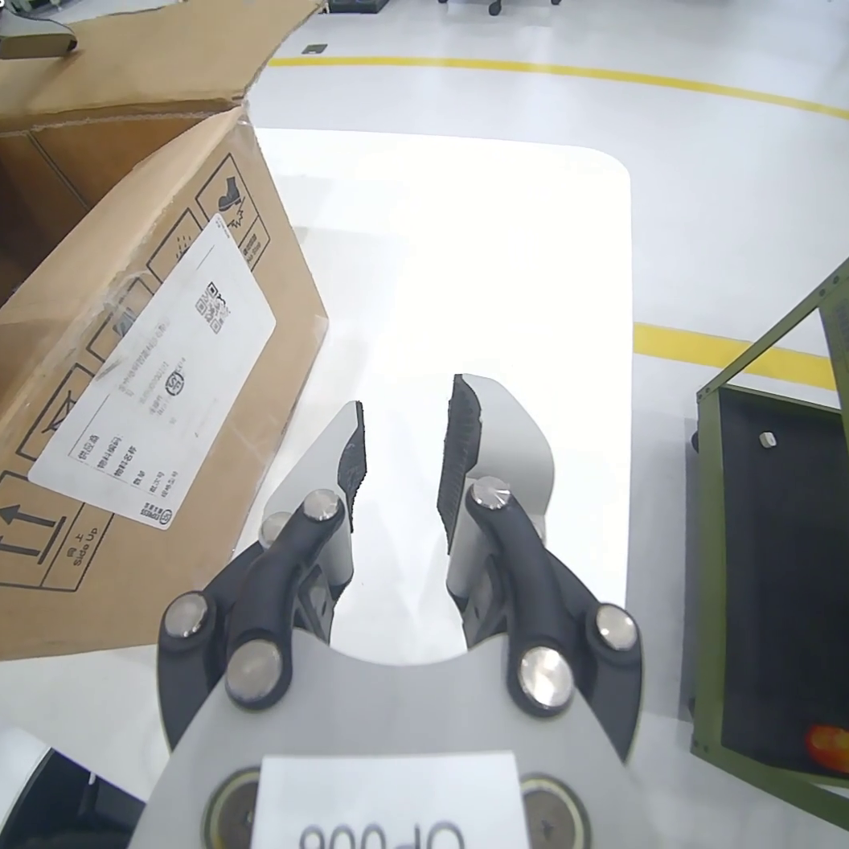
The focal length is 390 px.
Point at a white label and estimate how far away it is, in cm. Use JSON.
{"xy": [138, 434], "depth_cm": 16.2}
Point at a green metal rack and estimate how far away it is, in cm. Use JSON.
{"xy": [785, 558], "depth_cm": 63.6}
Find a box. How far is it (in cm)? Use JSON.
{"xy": [135, 370], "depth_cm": 15.4}
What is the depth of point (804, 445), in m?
0.72
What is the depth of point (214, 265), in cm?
18.4
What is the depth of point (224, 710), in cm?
5.5
